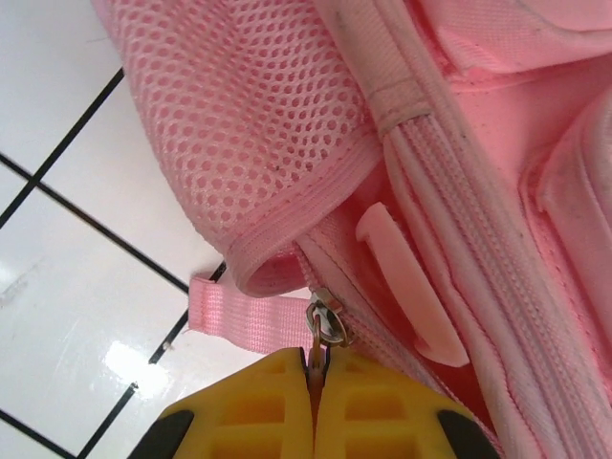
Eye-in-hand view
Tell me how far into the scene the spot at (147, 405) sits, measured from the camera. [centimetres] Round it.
About 19 centimetres
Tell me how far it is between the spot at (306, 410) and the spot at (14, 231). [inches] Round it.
About 8 inches
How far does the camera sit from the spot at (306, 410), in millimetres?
About 63 millimetres
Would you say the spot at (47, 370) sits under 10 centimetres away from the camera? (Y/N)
N
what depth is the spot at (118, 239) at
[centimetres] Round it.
About 19 centimetres
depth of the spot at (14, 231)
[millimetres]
About 186 millimetres
